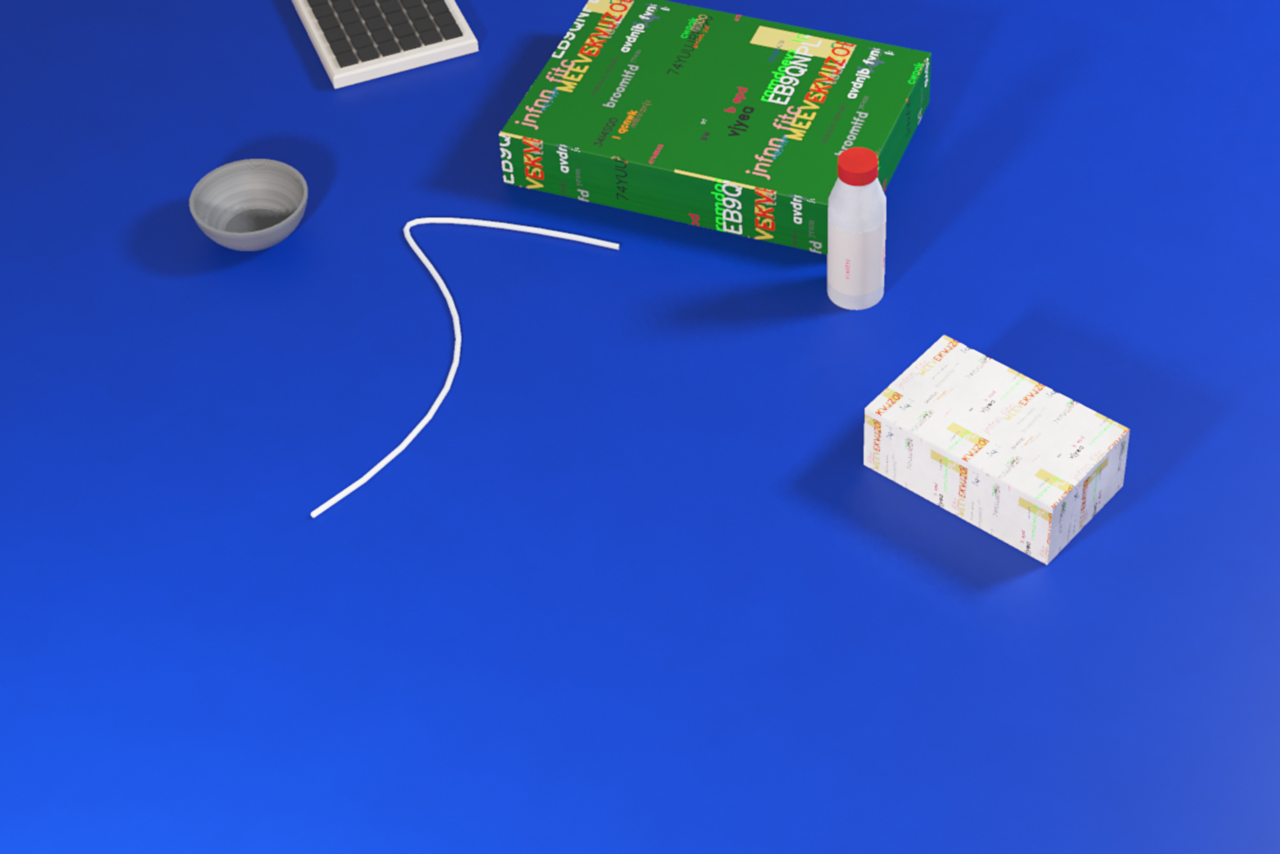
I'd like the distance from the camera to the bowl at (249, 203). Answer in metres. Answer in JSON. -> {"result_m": 2.12}
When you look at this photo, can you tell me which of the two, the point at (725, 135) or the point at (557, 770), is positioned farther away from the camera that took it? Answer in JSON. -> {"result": "point at (725, 135)"}
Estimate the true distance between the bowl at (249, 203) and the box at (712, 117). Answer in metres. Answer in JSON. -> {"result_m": 0.38}
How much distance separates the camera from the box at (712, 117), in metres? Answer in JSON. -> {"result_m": 2.10}
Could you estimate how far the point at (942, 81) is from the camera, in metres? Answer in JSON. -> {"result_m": 2.20}
